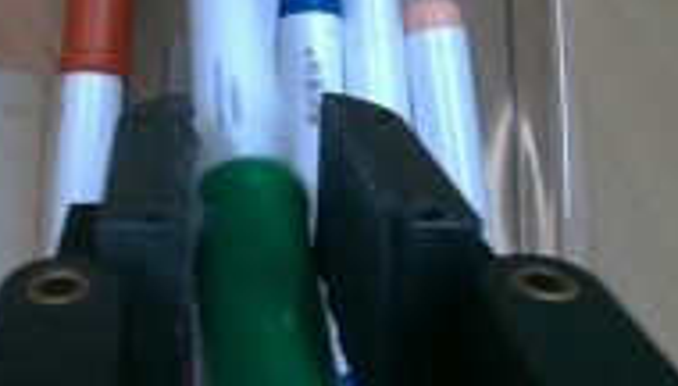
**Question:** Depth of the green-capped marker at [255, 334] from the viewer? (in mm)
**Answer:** 88 millimetres

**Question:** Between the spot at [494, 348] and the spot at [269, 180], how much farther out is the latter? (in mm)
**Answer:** 29 millimetres

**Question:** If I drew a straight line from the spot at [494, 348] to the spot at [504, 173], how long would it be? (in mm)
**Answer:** 143 millimetres

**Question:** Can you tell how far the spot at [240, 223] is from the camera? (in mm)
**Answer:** 95 millimetres

